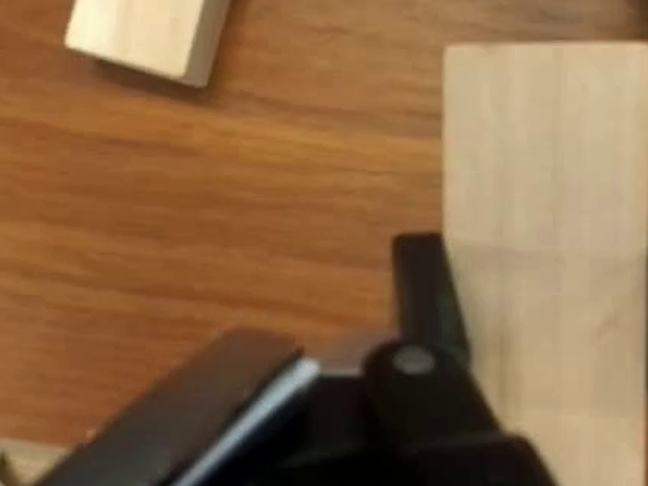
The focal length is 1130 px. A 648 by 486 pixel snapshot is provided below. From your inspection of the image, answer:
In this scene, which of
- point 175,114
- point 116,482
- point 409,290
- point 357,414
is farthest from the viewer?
point 175,114

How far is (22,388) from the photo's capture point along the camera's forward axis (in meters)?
0.270

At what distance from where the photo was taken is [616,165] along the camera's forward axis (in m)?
0.164

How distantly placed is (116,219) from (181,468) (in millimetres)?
162

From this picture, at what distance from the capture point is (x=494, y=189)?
0.168 m

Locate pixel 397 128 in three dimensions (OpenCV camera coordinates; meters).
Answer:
(0.016, -0.025, 0.242)

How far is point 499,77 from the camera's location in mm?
166

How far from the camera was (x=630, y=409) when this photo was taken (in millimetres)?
167

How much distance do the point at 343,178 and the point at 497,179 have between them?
0.266 ft

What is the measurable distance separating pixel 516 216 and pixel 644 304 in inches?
0.89

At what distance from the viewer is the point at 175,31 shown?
9.66 inches

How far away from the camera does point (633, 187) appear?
163 mm

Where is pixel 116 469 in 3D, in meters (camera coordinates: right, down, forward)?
(-0.019, 0.021, 0.107)

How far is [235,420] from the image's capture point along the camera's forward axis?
115 mm

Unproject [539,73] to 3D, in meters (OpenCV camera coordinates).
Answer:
(0.032, -0.025, 0.165)

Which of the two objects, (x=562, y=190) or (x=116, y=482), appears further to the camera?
(x=562, y=190)

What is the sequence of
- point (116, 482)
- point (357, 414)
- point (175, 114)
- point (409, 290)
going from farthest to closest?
point (175, 114)
point (409, 290)
point (357, 414)
point (116, 482)

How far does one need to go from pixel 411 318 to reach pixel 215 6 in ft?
0.408

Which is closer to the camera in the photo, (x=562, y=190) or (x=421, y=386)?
(x=421, y=386)

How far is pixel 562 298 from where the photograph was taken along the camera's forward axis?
167mm

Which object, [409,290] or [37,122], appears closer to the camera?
[409,290]

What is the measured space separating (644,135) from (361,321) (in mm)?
94

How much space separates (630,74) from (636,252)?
26 millimetres
